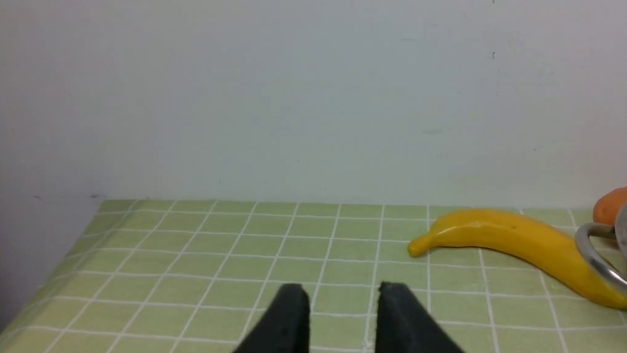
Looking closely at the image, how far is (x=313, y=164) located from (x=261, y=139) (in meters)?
0.054

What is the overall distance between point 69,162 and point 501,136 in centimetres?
41.1

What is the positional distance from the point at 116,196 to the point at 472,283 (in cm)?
36.0

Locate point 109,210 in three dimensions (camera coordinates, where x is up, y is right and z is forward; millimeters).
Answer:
(-33, -200, 551)

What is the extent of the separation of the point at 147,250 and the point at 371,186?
8.30 inches

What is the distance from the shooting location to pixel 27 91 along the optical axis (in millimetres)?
518

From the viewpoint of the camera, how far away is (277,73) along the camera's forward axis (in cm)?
47.8

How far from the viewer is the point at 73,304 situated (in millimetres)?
422

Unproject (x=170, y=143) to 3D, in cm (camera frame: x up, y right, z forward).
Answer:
(3.1, -13.5, 52.9)

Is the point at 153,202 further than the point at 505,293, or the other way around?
the point at 153,202

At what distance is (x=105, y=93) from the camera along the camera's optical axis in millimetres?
509

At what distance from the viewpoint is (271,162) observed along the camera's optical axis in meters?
0.526

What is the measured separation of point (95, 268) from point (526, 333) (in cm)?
33.8

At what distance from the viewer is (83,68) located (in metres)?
0.499

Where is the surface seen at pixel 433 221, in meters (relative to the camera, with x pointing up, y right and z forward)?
(-0.041, 0.110, 0.504)

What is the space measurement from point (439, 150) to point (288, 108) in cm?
14.1

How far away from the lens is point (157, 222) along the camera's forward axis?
52.5 cm

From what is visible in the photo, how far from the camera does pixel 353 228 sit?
19.65 inches

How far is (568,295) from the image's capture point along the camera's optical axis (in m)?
0.401
